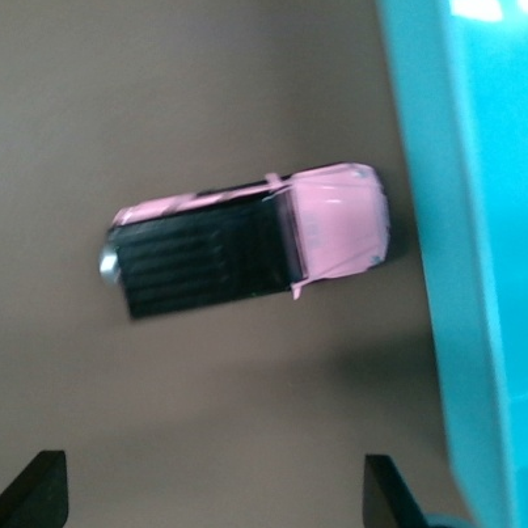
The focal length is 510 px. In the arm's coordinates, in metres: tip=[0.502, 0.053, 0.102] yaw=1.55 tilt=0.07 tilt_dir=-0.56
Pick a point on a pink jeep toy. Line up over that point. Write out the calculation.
Pink jeep toy: at (252, 243)
Where the gripper would land: (233, 385)
Offset right in the picture ≈ 0.010 m
Offset up in the picture ≈ 0.067 m
Picture right, in the arm's axes = (cos(yaw), sin(yaw)) = (cos(1.55), sin(1.55)) = (0.021, 1.000)
Picture up, in the arm's axes = (-sin(yaw), cos(yaw)) = (-1.000, 0.021)
Move = offset right * picture right + offset up * picture up = 0.010 * (0.021, 1.000) + 0.067 * (-1.000, 0.021) = (-0.067, 0.011) m
Goal = tip + move = (0.502, 0.053) + (-0.067, 0.011) = (0.435, 0.064) m
Distance to move = sqrt((-0.067)^2 + 0.011^2) = 0.068 m
Lined up before the move (within 0.02 m)? 0.068 >= 0.02, so no
